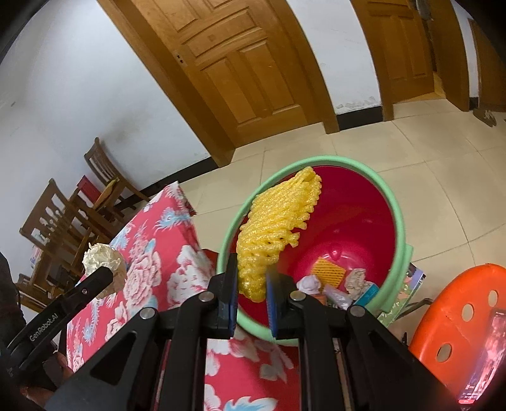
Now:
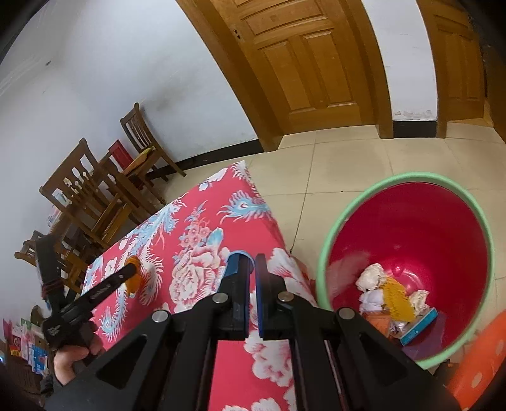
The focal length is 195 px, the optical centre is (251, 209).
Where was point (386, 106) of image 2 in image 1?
[327, 102]
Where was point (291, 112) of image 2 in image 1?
[238, 125]
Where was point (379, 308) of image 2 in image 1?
[315, 292]
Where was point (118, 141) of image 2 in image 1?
[84, 176]
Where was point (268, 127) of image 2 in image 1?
[217, 144]
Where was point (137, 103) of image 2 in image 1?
[97, 138]
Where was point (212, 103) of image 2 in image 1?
[164, 129]
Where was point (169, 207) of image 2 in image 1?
[124, 230]
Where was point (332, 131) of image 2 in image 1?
[280, 137]
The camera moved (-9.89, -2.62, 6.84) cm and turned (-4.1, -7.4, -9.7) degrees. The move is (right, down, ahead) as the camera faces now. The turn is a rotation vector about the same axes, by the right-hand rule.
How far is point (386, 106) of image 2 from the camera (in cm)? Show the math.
Match in image 1: (327, 102)
Lens distortion: too large to triangulate
Depth by eye ≈ 83.2 cm
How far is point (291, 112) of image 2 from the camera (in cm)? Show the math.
Match in image 1: (238, 125)
Lens distortion: too large to triangulate
Depth by eye ≈ 134.8 cm
